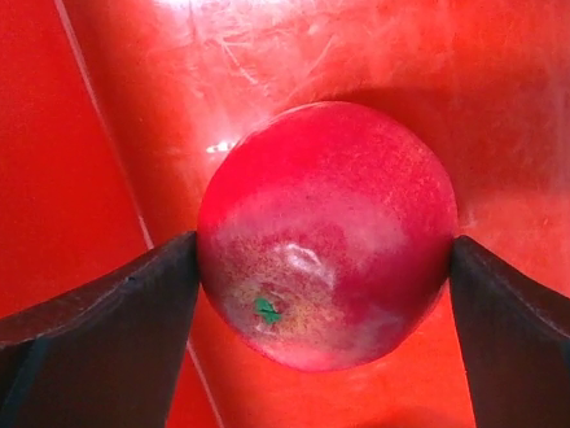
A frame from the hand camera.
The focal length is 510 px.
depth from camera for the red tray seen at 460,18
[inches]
~6.0 in
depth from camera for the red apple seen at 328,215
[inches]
~4.9 in
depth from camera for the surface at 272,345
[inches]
~5.5 in
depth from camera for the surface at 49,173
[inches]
~7.1 in
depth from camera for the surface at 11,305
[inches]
~6.5 in
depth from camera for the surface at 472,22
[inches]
~6.0 in
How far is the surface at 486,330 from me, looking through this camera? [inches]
~4.2 in
